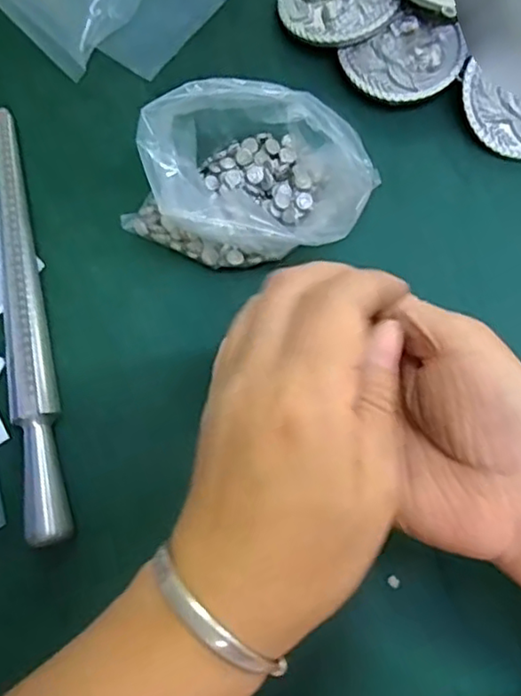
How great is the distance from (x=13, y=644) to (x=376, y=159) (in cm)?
32.0

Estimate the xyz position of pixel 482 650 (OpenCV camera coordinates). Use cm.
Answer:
(10.5, 14.3, 30.2)

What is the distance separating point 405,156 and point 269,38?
0.112 metres

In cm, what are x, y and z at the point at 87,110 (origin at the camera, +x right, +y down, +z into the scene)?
(-10.2, -14.0, 36.4)

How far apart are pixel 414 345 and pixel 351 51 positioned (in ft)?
0.710

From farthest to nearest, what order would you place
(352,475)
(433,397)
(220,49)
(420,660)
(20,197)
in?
(220,49), (20,197), (420,660), (433,397), (352,475)

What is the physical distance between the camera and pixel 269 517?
183mm

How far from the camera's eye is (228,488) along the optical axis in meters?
0.194

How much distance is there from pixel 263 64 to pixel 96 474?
0.847ft

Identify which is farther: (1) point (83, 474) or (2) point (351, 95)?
(2) point (351, 95)

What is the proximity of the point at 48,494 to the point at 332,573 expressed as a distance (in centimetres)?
16.6

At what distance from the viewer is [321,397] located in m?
0.183

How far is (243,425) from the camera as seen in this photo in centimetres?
19.1

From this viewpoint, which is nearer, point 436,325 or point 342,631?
point 436,325

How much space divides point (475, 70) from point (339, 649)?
1.050ft

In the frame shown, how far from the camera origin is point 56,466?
307mm

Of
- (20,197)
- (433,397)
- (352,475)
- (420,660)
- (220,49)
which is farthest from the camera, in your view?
(220,49)

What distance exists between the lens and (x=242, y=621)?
18.6cm

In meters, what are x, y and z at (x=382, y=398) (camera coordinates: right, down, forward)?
(0.040, 0.016, 0.208)

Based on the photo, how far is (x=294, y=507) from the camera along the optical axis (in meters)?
0.180

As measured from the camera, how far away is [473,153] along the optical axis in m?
0.371

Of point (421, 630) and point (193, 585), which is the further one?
point (421, 630)

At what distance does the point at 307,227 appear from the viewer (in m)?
0.325
